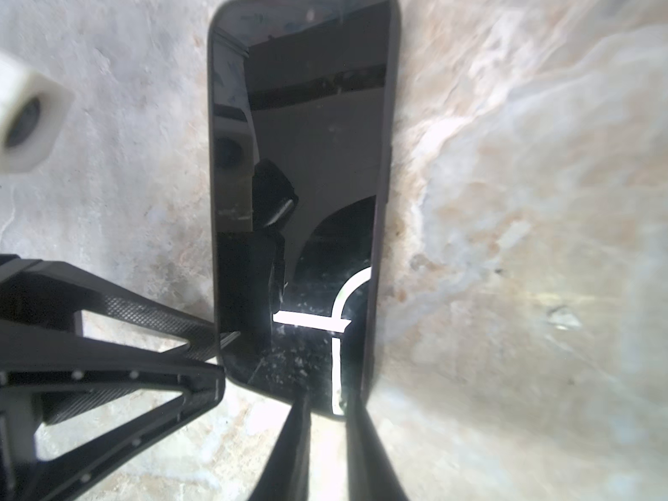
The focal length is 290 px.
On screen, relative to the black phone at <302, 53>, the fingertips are lower.
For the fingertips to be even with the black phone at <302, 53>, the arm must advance 6.5 cm.
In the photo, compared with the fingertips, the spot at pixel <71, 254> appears higher.
